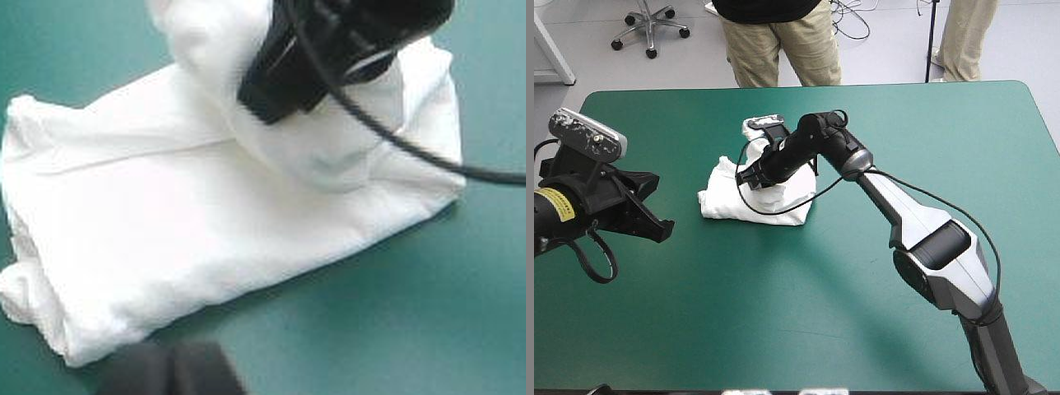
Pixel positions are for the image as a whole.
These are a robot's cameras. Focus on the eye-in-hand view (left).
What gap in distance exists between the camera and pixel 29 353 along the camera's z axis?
479 millimetres

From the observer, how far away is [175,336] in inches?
18.87

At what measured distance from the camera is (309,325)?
0.48m

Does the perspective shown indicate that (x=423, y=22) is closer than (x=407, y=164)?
Yes

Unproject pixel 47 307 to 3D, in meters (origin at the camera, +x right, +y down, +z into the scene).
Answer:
(-0.109, 0.056, 0.476)

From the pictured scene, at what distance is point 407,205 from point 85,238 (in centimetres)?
16.7

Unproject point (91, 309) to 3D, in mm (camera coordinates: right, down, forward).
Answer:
(-85, 56, 465)

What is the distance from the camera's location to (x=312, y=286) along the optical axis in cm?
48.7

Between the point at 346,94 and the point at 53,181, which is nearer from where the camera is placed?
the point at 346,94

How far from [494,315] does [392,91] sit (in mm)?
123

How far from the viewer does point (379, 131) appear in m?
0.42

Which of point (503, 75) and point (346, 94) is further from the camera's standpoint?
point (503, 75)

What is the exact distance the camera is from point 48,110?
1.687 ft

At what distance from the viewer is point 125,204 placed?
0.50 metres

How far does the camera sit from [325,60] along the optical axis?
393 millimetres

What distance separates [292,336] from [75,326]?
107 mm

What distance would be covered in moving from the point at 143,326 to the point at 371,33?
19.2cm
